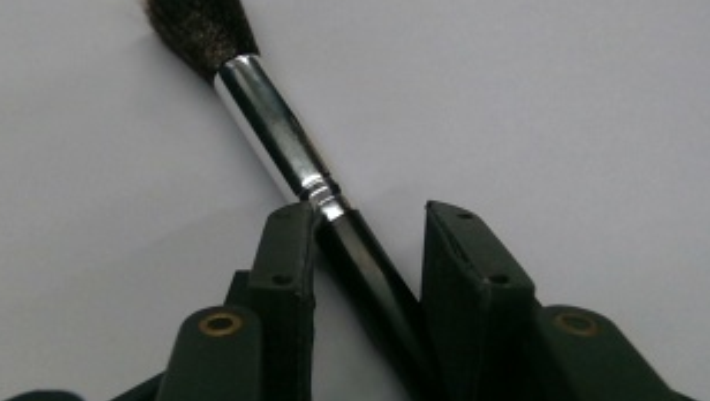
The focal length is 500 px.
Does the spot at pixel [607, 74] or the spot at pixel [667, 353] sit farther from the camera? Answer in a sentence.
Between the spot at pixel [667, 353] and the spot at pixel [607, 74], the one that lies farther from the camera is the spot at pixel [607, 74].
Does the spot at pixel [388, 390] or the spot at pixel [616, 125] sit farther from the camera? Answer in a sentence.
Between the spot at pixel [616, 125] and the spot at pixel [388, 390], the one that lies farther from the camera is the spot at pixel [616, 125].
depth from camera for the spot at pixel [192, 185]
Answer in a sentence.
The distance between the lens and the spot at pixel [192, 185] is 117 mm.
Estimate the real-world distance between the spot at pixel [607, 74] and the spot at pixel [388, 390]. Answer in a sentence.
The spot at pixel [607, 74] and the spot at pixel [388, 390] are 105 mm apart.
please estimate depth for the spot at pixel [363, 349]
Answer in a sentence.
Relative to the camera, the spot at pixel [363, 349] sits at a depth of 98 mm.
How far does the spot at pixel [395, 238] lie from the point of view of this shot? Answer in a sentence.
The spot at pixel [395, 238] lies at roughly 116 mm from the camera.
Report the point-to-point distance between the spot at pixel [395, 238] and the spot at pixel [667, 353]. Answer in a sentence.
The spot at pixel [667, 353] lies at a distance from the spot at pixel [395, 238] of about 64 mm.
